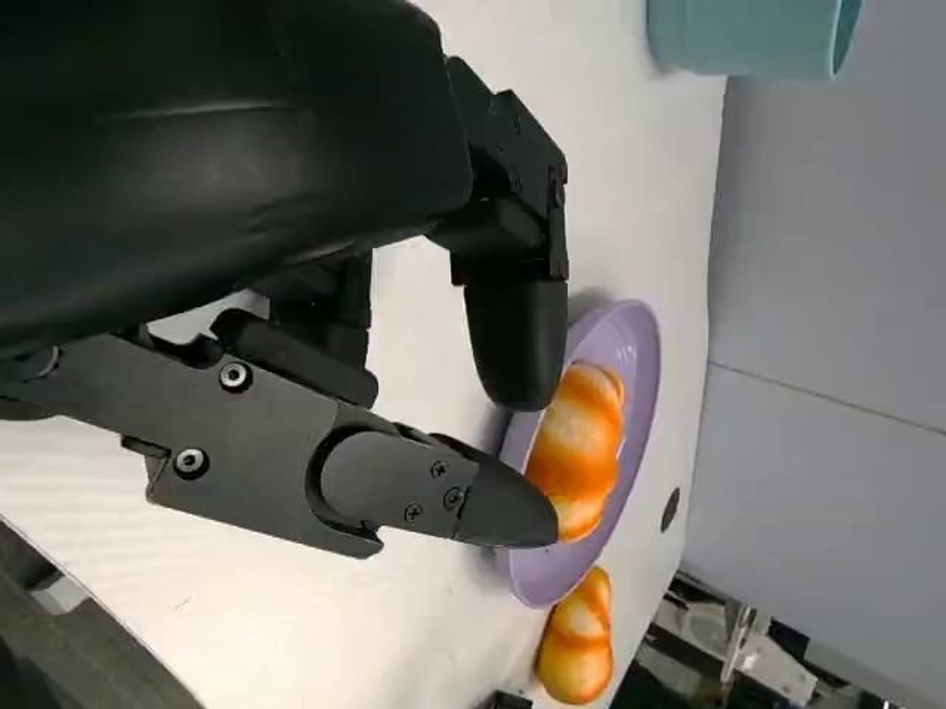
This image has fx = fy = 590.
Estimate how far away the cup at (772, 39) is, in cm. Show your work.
Actual size ≈ 10.6 cm
Endpoints: (648, 39), (852, 39)
Size in the image = 852 − 648 = 204 px
Depth = focal length × actual size / size in the image = 590 × 10.6 / 204 = 30.7 cm
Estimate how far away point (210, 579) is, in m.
0.18
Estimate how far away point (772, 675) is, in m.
2.58
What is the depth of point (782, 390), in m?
0.59
